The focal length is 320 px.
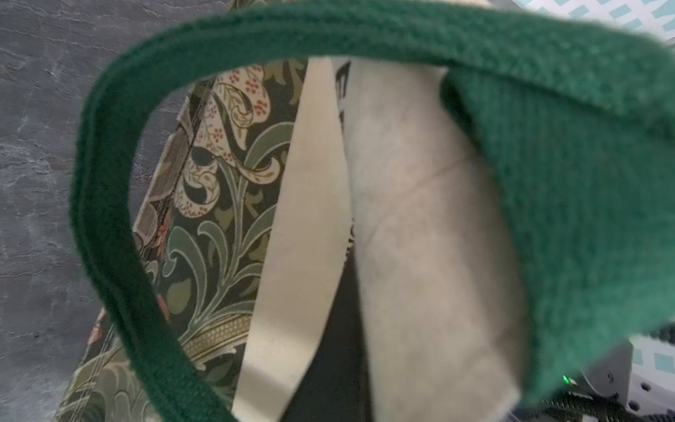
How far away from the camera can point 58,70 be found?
0.248m

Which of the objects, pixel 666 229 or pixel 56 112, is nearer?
pixel 666 229

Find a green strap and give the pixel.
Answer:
(106, 200)

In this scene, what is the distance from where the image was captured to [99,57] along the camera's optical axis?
261mm

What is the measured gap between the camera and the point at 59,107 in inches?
9.82

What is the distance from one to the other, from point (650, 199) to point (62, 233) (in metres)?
0.321

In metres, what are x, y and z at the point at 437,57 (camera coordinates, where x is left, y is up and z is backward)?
(-0.018, 0.026, -0.056)

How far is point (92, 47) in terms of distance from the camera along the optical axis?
25.9 cm

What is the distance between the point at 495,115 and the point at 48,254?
0.305 m

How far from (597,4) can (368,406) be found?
2.779ft

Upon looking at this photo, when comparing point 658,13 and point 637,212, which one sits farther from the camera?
point 658,13

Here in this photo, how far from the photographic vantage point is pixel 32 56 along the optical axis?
240mm

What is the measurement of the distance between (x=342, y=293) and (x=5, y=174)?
0.288m

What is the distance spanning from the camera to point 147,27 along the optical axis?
0.280m

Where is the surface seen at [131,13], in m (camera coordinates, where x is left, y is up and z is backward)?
(0.183, 0.165, -0.275)

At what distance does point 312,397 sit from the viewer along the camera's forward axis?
0.061m

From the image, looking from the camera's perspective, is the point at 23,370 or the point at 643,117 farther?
the point at 23,370

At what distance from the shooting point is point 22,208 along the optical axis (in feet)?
0.770
